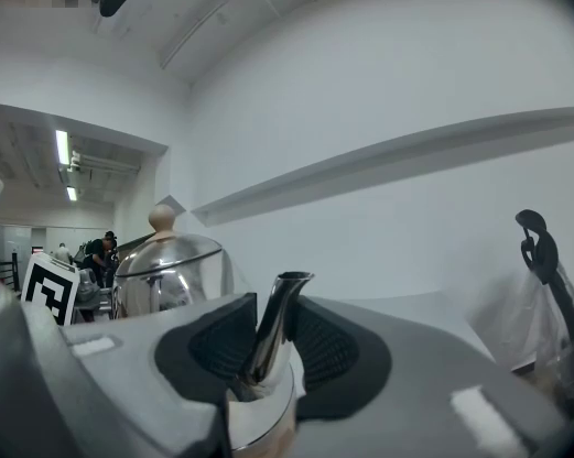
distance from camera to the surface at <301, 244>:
95 cm
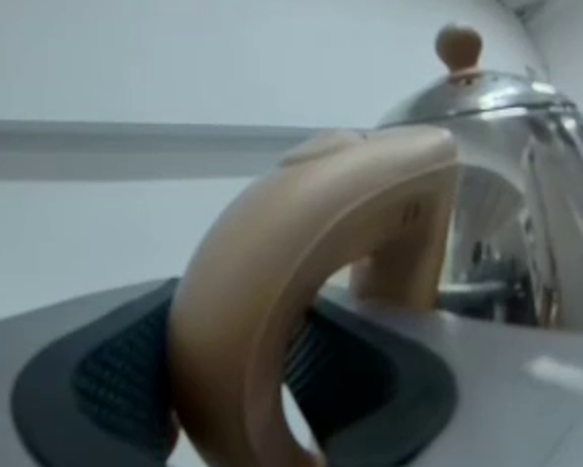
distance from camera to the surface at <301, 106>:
98 cm
